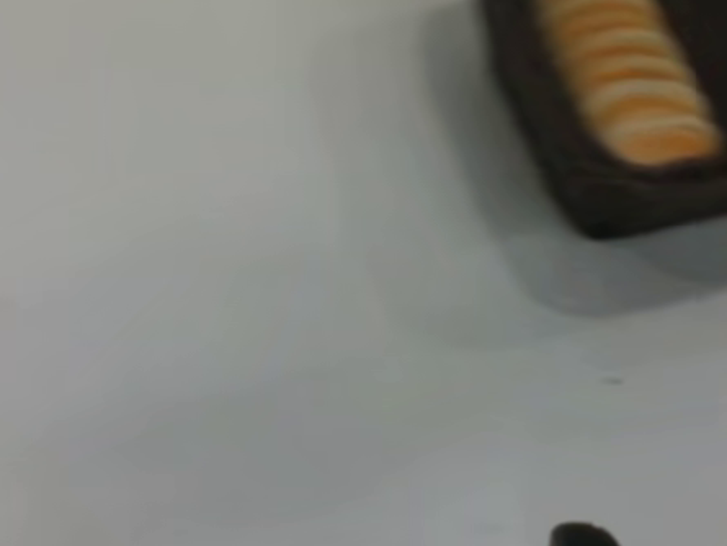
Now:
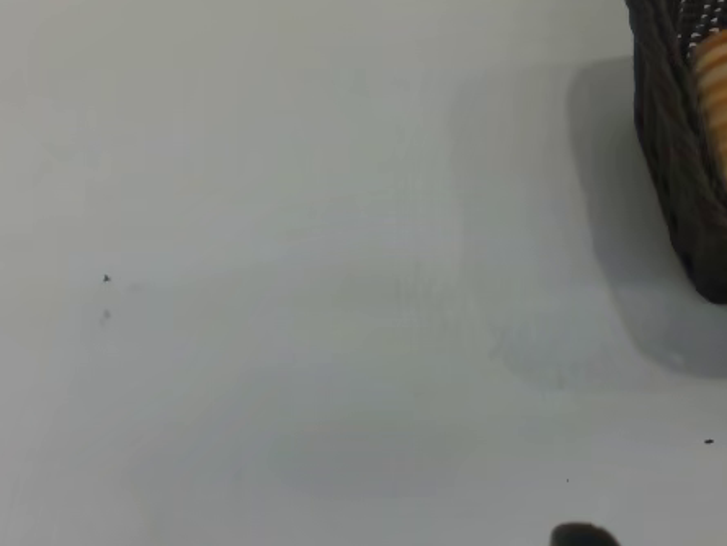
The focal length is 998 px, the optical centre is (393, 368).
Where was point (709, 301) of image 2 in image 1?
[592, 238]
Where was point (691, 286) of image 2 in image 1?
[571, 226]
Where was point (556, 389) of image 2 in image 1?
[456, 354]
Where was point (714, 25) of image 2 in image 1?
out of view
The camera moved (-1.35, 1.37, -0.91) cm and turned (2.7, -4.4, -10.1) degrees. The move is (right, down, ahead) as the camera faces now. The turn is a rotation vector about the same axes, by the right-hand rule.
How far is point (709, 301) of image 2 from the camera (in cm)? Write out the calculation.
Match in image 1: (592, 238)
Lens distortion: small
With the camera's turn undone = (592, 238) rotated by (-2.7, 4.4, 10.1) degrees = (688, 328)
Disparity in y = 328 − 301 = 27 px
Pixels from centre = 328 − 368 = -40 px
Depth = (focal length × move down − pixels from centre × move ahead) ÷ disparity = (998 × 1.37 − (-40) × (-0.91)) ÷ 27 = (1367.26 − 36.4) ÷ 27 = 1330.86 ÷ 27 = 49.3 cm
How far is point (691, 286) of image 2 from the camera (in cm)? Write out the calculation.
Match in image 1: (571, 226)
Lens distortion: small
With the camera's turn undone = (571, 226) rotated by (-2.7, 4.4, 10.1) degrees = (668, 312)
Disparity in y = 312 − 286 = 26 px
Pixels from centre = 312 − 368 = -56 px
Depth = (focal length × move down − pixels from centre × move ahead) ÷ disparity = (998 × 1.37 − (-56) × (-0.91)) ÷ 26 = (1367.26 − 50.96) ÷ 26 = 1316.3 ÷ 26 = 50.6 cm
